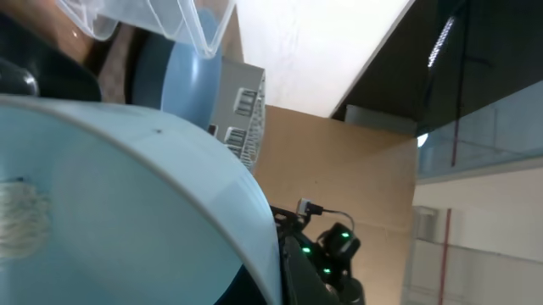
**Question:** How far does pixel (176, 53) lie from the point of view of this shot?
(A) 170 centimetres (B) 38 centimetres (C) 81 centimetres
**Answer:** B

**Question:** Going by depth from the camera, is pixel (445, 200) the nearer one relative to pixel (390, 138)?
(A) Yes (B) No
**Answer:** B

**Question:** What's the distance from my viewpoint to pixel (418, 254)?
(A) 284 centimetres (B) 505 centimetres
**Answer:** A

**Question:** What distance is pixel (383, 85) from the camera at?
(A) 104 centimetres (B) 154 centimetres (C) 70 centimetres (D) 48 centimetres
**Answer:** A

**Question:** In terms of depth, which comes first from the camera: pixel (356, 53) or pixel (487, 163)?
(A) pixel (487, 163) (B) pixel (356, 53)
**Answer:** B

